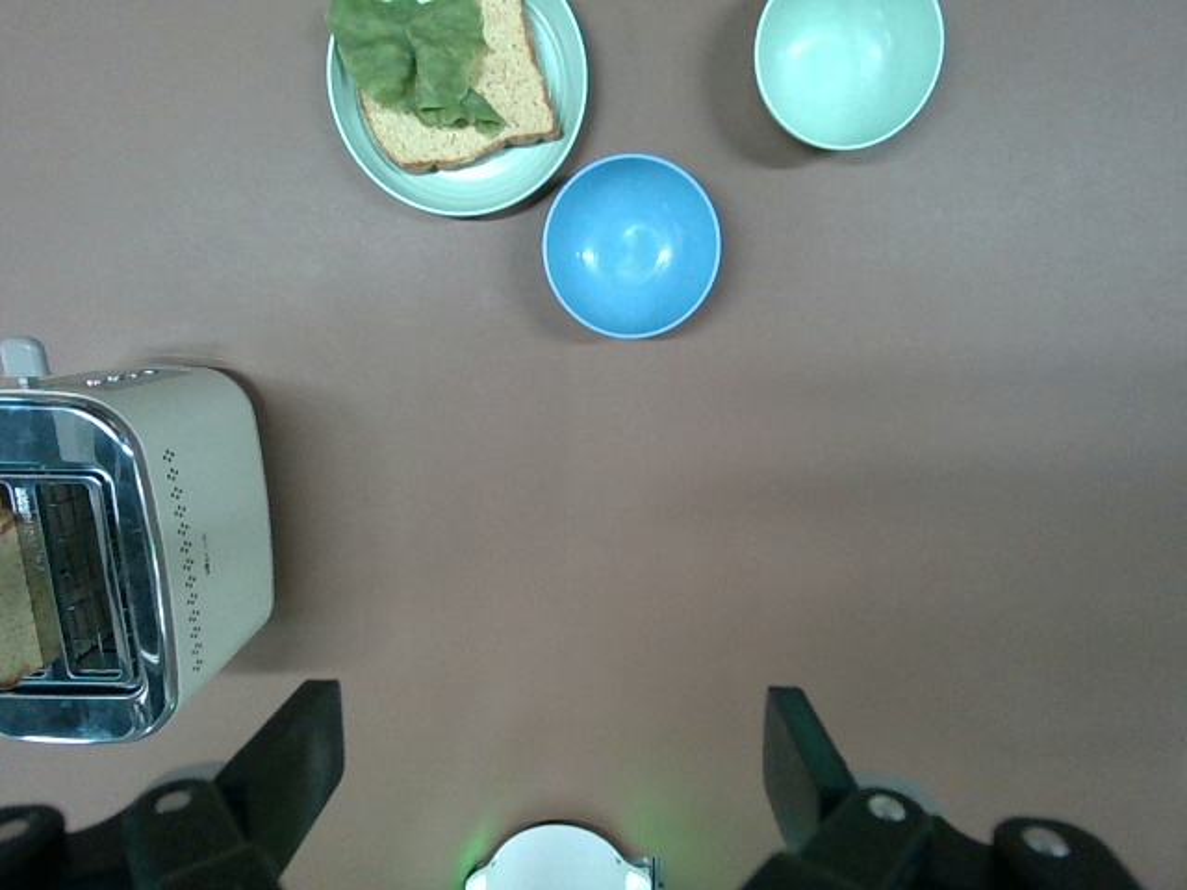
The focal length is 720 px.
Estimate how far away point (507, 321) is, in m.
0.612
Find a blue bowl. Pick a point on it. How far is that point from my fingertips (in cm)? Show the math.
Where the fingertips would meet: at (554, 724), depth ≈ 16.4 cm
Blue bowl: at (633, 230), depth ≈ 57.7 cm
Ahead = object depth - fingertip depth = 57.7 - 16.4 = 41.3 cm
Right of the fingertips ≈ 3.8 cm
Down from the fingertips ≈ -24.1 cm
Total distance = sqrt(ahead^2 + right^2 + down^2) = sqrt(41.3^2 + 3.8^2 + (-24.1)^2) = 48.0 cm
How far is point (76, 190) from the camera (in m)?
0.587
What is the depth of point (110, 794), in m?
0.717
